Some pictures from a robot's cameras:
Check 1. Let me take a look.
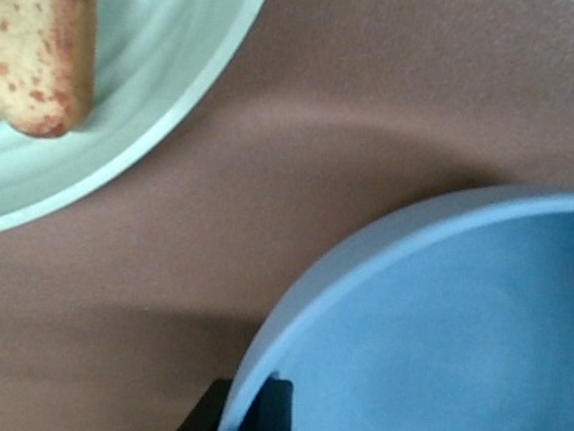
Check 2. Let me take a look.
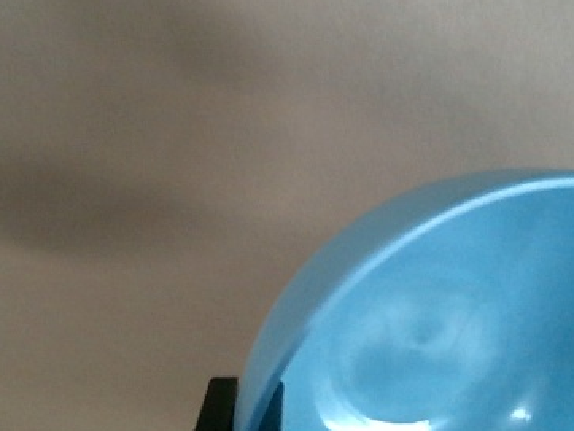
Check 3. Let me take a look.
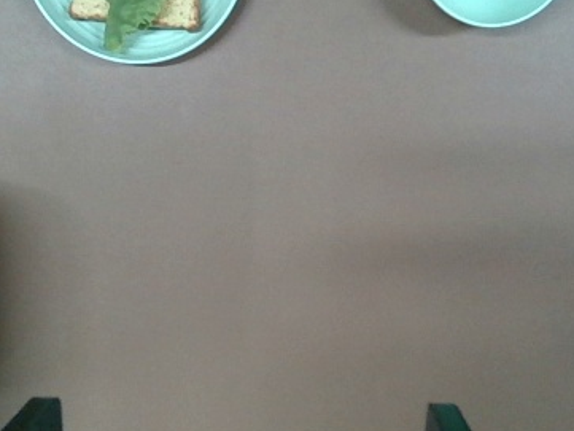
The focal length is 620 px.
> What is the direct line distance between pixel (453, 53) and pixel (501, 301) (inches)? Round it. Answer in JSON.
{"value_in": 10}
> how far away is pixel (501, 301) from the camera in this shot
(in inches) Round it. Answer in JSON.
{"value_in": 25}
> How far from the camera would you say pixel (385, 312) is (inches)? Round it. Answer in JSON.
{"value_in": 25}
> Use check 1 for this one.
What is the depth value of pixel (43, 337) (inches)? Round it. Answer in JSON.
{"value_in": 7}
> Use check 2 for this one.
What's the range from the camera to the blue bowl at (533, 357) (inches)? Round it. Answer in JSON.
{"value_in": 7}
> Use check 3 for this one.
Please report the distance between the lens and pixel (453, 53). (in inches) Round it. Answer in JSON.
{"value_in": 23}
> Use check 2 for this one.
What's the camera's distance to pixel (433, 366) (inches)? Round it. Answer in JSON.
{"value_in": 7}
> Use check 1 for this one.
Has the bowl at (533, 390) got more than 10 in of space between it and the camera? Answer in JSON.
{"value": false}
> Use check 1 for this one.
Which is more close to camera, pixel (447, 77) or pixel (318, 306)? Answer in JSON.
{"value": "pixel (318, 306)"}
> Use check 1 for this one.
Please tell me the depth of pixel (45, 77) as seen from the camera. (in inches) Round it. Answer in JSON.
{"value_in": 5}
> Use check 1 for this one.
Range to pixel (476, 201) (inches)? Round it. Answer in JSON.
{"value_in": 5}
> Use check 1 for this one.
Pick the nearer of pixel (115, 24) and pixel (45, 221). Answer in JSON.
{"value": "pixel (115, 24)"}
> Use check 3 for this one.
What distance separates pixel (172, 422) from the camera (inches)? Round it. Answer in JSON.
{"value_in": 26}
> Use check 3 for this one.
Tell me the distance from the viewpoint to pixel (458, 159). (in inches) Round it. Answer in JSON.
{"value_in": 23}
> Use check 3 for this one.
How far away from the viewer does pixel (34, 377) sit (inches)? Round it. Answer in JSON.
{"value_in": 25}
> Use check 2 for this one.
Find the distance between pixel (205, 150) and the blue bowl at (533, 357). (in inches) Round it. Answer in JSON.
{"value_in": 7}
